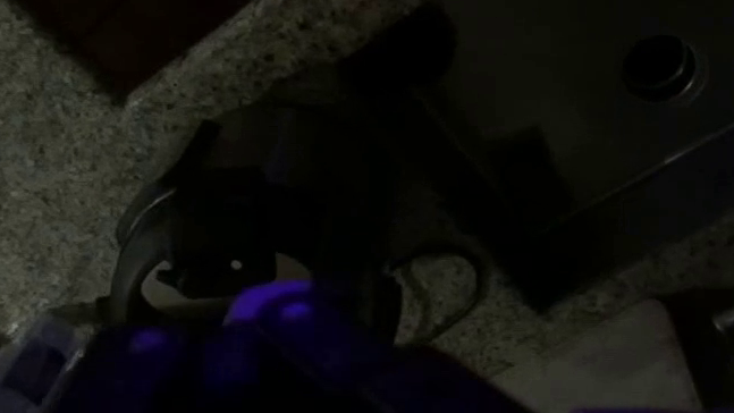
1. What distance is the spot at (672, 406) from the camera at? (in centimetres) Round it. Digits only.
84
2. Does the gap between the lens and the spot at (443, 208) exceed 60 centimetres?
Yes
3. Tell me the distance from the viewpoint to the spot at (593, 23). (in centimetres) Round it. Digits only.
94
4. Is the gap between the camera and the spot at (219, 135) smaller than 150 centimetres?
Yes
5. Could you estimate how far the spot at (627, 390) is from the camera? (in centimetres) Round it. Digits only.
89
